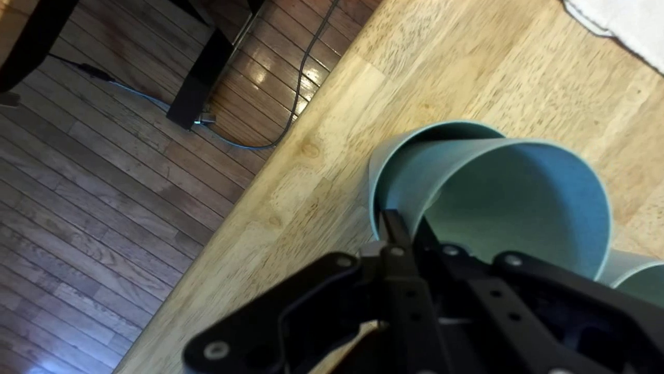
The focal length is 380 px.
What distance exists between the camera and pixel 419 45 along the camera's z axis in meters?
0.317

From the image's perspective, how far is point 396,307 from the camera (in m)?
0.092

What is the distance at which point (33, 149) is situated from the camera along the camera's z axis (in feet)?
3.827

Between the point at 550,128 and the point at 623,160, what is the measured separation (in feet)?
0.252

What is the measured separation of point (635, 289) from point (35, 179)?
146.5cm

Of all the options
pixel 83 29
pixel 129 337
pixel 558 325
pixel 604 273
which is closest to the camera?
pixel 558 325

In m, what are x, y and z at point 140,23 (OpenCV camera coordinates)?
(-0.582, -0.499, 1.143)

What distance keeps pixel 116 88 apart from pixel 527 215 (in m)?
1.276

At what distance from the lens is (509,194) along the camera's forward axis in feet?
0.678

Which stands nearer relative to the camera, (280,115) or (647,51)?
(647,51)

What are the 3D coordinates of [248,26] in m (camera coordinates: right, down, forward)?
(-0.241, -0.457, 1.067)

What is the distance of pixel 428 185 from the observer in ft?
0.502

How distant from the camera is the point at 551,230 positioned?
0.185 metres

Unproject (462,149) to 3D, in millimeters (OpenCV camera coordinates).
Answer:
(53, -17, 157)

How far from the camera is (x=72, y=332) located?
1260 millimetres

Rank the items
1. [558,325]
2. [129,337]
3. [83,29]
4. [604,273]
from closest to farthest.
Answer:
[558,325], [604,273], [83,29], [129,337]

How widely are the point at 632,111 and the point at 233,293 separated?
387 mm

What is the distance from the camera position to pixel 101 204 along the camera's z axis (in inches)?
47.86

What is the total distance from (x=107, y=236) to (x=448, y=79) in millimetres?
1257

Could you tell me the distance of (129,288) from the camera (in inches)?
49.71

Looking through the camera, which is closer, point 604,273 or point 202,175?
point 604,273

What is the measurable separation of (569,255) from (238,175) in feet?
3.793
